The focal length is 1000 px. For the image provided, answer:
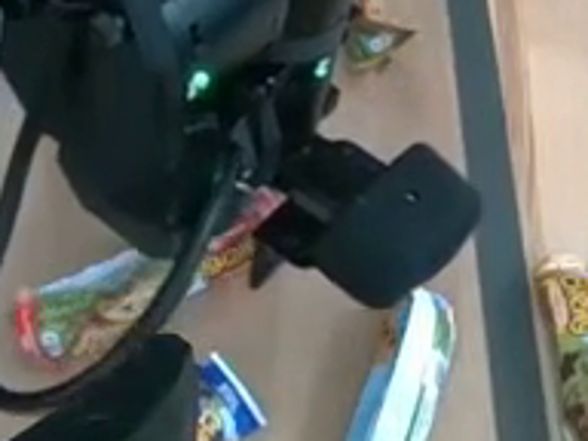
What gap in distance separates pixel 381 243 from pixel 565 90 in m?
0.24

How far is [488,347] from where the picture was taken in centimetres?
46.7

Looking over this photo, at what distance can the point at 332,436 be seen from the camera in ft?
1.44

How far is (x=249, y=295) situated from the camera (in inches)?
18.54

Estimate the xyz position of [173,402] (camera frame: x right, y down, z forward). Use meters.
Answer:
(-0.011, 0.016, 0.090)

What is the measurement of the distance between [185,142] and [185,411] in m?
0.22

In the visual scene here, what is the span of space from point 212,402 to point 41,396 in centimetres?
7.1

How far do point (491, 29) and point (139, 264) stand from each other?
0.25 metres

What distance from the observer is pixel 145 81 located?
0.878 ft

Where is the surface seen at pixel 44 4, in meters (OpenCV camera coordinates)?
(-0.066, -0.057, 0.265)

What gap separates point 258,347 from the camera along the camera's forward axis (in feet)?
1.50

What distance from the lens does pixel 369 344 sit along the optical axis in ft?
1.52

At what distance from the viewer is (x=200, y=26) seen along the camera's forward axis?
10.69 inches

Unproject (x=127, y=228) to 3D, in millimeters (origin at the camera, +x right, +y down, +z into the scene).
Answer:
(-55, 3, 336)

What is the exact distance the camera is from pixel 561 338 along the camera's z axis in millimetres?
452

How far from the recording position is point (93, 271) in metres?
0.46

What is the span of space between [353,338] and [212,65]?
0.21m
